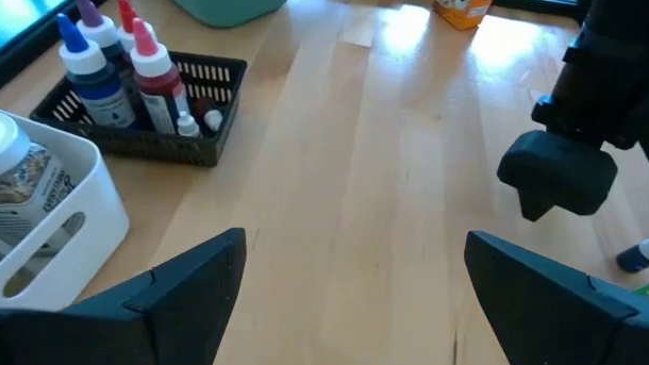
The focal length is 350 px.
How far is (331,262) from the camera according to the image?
11.01 inches

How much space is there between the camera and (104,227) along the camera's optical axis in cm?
24.5

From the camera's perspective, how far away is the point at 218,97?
367mm

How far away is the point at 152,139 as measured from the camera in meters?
0.30

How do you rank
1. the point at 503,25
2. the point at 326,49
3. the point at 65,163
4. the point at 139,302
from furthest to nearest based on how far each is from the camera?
the point at 503,25 → the point at 326,49 → the point at 65,163 → the point at 139,302

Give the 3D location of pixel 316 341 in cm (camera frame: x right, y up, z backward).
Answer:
(-0.6, -11.3, -24.3)

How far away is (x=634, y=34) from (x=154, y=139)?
1.142 ft

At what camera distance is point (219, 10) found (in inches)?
17.33

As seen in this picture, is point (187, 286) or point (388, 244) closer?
point (187, 286)

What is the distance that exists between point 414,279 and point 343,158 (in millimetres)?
136

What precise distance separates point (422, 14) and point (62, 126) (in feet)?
1.65

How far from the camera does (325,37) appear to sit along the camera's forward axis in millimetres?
475

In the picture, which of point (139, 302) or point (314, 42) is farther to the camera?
point (314, 42)

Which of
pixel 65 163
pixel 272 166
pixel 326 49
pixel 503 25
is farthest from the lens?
pixel 503 25

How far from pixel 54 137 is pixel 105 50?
9.1 centimetres

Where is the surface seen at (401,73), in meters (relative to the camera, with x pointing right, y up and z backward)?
(0.099, 0.139, -0.442)

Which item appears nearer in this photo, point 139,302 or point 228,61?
point 139,302

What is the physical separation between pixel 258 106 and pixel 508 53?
37.1cm

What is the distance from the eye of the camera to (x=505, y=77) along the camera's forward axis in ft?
1.51

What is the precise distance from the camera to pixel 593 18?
218 mm

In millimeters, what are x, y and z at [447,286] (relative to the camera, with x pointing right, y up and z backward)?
(99, -84, -276)

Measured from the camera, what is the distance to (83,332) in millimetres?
45

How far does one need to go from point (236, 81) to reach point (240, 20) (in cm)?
19.1
